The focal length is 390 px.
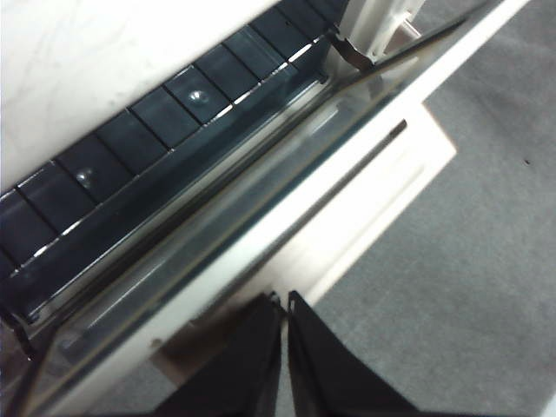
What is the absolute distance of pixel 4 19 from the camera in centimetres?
11.0

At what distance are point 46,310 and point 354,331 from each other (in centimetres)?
20.8

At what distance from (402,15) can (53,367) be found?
0.28 m

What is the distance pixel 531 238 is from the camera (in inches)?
13.89

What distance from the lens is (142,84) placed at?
0.366 ft

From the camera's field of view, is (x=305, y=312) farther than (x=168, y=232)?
No

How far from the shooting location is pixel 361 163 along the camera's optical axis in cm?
11.8

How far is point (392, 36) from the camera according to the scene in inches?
11.34

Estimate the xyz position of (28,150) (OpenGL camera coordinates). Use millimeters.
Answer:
(-66, 15, -102)

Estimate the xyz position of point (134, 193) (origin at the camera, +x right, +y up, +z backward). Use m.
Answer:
(-0.084, 0.009, -0.221)

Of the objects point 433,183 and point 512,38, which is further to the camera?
point 512,38

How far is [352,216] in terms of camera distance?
0.395ft

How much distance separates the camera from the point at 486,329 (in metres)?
0.32

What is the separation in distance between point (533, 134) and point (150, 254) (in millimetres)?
372

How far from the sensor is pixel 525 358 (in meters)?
0.32

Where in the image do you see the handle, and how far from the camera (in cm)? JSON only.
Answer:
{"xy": [365, 217], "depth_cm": 12.3}

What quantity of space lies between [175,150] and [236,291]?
0.13 meters

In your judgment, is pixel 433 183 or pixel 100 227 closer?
pixel 100 227
